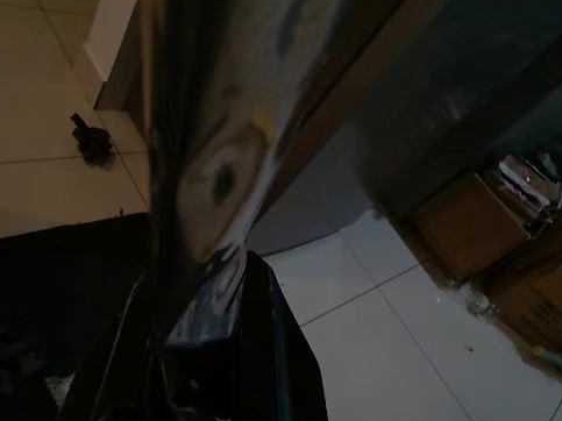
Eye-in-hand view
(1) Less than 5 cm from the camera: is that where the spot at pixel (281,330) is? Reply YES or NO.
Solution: NO.
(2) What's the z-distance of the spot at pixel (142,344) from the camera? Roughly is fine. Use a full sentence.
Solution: The spot at pixel (142,344) has a depth from the camera of 7 cm.
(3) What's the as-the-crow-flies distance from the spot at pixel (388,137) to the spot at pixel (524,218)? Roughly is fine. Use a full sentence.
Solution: The segment joining the spot at pixel (388,137) and the spot at pixel (524,218) has a length of 66 cm.
